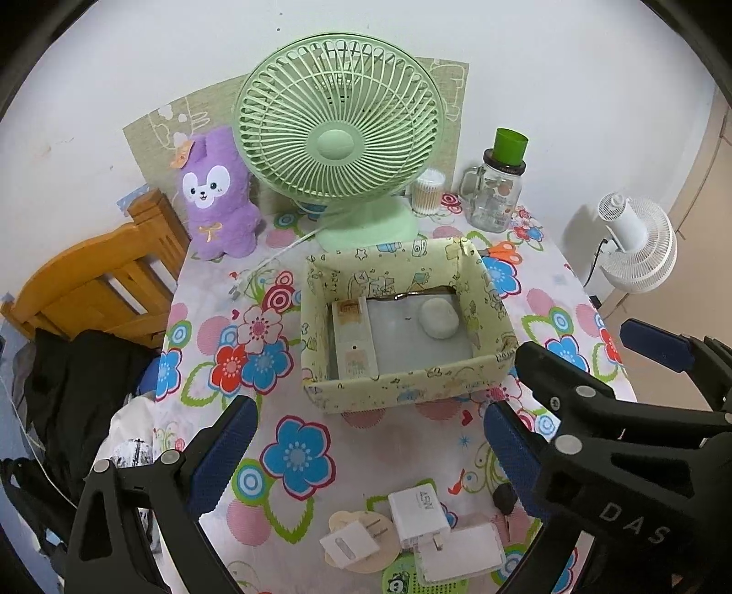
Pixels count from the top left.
Question: How broad is the rounded white case? I need it in cm. Reply in plain English.
Answer: In reality, the rounded white case is 4.7 centimeters wide.

Question: If you measured from the camera, would the white charger or the yellow fabric box be closer? Reply in plain English.
Answer: In this photo, of the white charger and the yellow fabric box, the one closer to the camera is the white charger.

Question: How far into the scene is the long white remote, counting from the camera? I need it in cm. Reply in plain English.
Answer: The z-distance from the camera to the long white remote is 32.3 centimeters.

Question: Estimate depth: the small white plug adapter. I need it in cm. Reply in plain English.
Answer: The camera is separated from the small white plug adapter by 20.0 centimeters.

